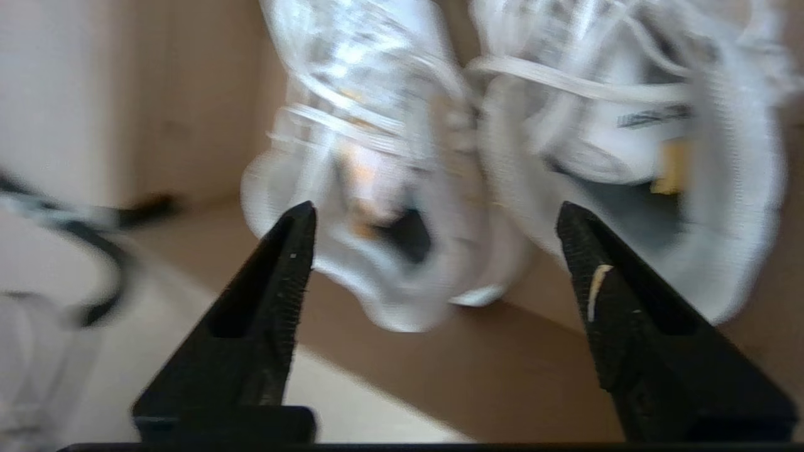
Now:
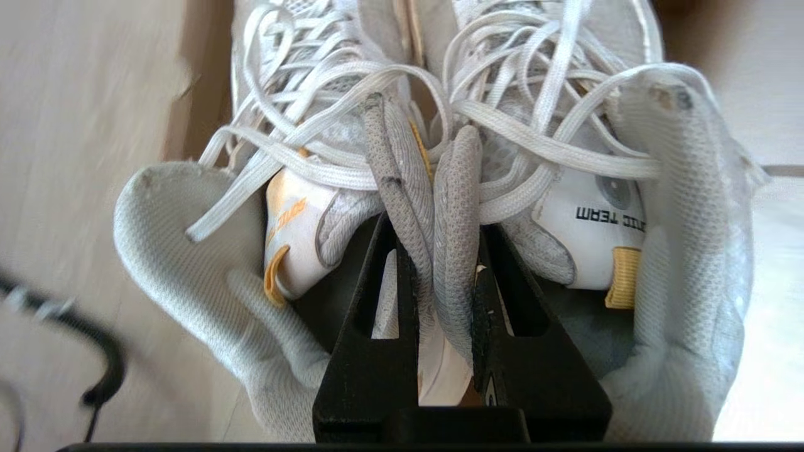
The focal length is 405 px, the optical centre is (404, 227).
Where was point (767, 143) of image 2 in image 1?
out of view
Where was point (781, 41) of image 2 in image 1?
out of view
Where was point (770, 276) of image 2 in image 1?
out of view
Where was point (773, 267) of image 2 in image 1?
out of view
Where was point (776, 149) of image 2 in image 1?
out of view
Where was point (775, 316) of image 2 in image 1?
out of view
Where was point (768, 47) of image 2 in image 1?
out of view
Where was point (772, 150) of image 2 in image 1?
out of view
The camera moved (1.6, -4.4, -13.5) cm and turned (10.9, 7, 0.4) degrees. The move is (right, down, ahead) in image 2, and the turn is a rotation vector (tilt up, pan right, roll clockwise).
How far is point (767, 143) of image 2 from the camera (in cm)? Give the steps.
In image 1: out of view, so can't triangulate
Depth by eye ~ 28.3 cm
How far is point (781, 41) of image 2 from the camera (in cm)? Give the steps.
In image 1: out of view, so can't triangulate
Depth by eye ~ 27.1 cm
